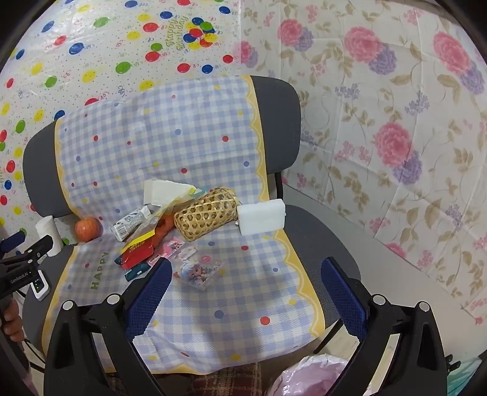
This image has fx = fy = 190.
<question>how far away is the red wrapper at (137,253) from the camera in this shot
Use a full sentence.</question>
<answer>The estimated depth of the red wrapper at (137,253) from the camera is 29.9 centimetres.</answer>
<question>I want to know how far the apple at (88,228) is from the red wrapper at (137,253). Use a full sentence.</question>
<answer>Taking depth into account, the apple at (88,228) and the red wrapper at (137,253) are 24.9 centimetres apart.</answer>
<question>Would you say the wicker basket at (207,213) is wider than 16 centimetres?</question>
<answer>No.</answer>
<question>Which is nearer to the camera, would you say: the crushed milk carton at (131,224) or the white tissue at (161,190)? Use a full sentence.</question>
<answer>Of the two, the crushed milk carton at (131,224) and the white tissue at (161,190), the one nearest the camera is the crushed milk carton.</answer>
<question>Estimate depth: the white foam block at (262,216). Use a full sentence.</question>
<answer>The white foam block at (262,216) lies at roughly 40.2 centimetres from the camera.</answer>
